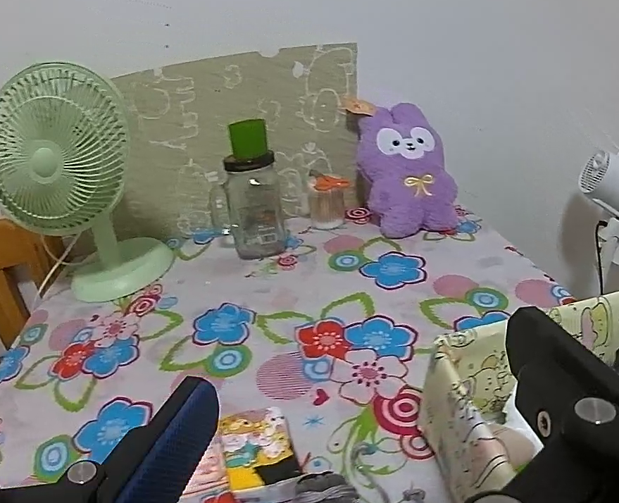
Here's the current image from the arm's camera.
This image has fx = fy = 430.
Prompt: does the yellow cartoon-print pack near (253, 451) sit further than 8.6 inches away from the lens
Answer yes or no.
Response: Yes

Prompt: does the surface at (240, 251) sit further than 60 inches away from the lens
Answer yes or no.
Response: No

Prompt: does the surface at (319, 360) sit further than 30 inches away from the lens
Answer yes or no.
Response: No

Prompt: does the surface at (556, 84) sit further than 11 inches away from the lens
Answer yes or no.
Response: Yes

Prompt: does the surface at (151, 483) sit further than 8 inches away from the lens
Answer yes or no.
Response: No

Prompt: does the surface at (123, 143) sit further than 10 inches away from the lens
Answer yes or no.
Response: Yes

